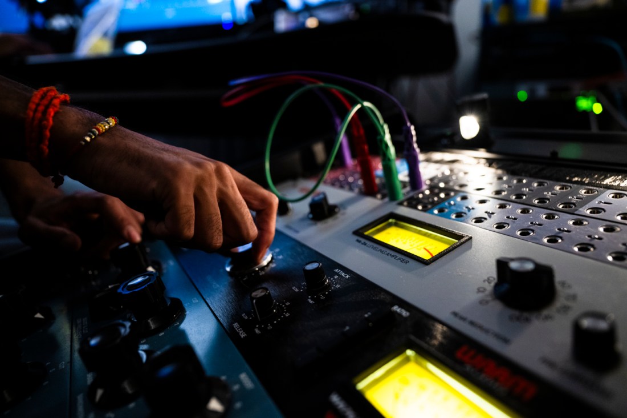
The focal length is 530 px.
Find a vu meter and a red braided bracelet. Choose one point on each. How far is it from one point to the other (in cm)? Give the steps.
Vu meter: at (412, 237), depth ≈ 40.0 cm
Red braided bracelet: at (41, 129), depth ≈ 34.6 cm
Offset in the image plane ≈ 26.1 cm
Depth offset = 40.0 - 34.6 = 5.4 cm
Total distance = √(offset in the image plane² + depth offset²) = √(26.1² + 5.4²) = 26.7 cm
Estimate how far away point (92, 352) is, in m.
0.286
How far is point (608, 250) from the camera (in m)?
0.312
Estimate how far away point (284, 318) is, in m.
0.328
